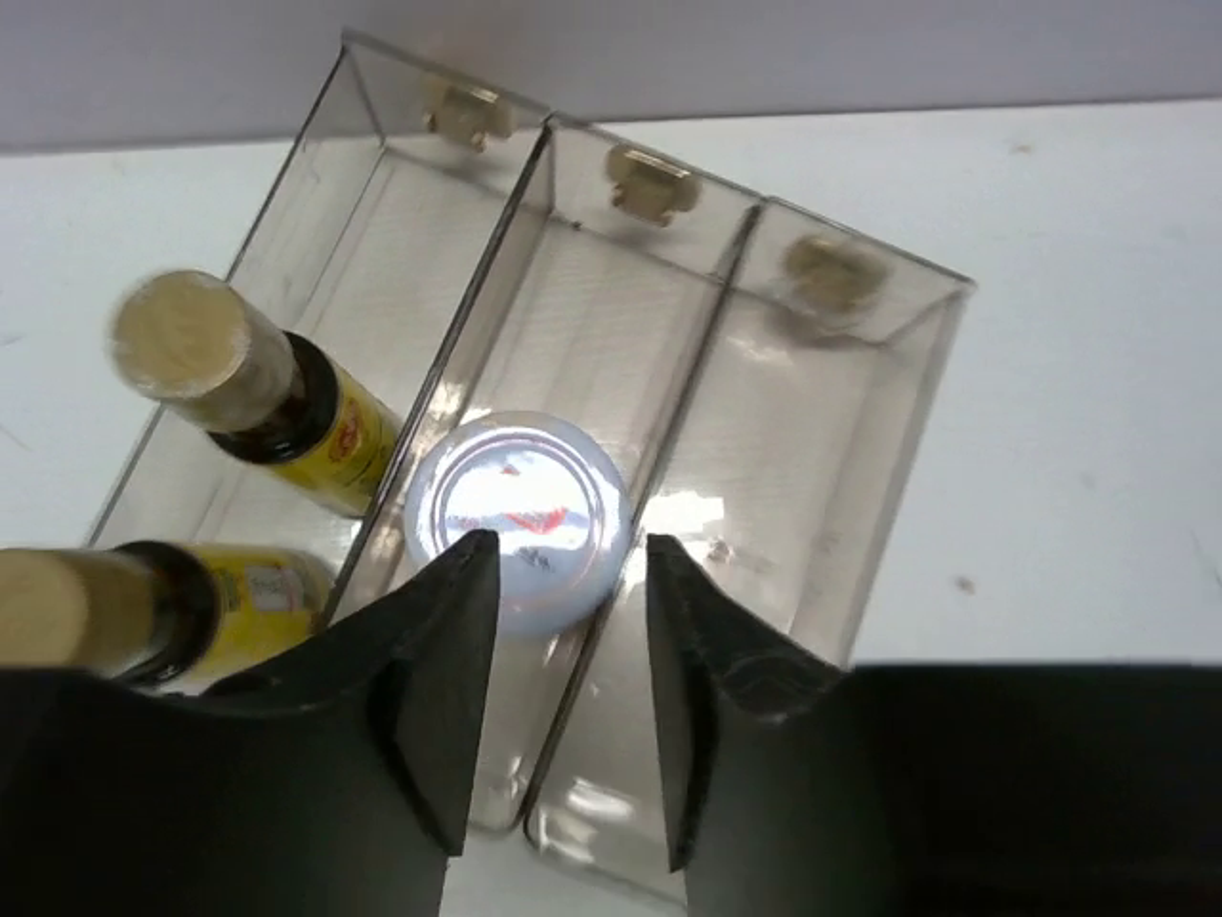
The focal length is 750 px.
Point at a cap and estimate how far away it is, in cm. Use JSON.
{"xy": [524, 476], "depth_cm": 20.4}
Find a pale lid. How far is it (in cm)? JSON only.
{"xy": [73, 606], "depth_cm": 14.0}
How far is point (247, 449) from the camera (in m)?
0.189
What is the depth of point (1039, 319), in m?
0.332
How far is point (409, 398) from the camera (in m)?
0.304
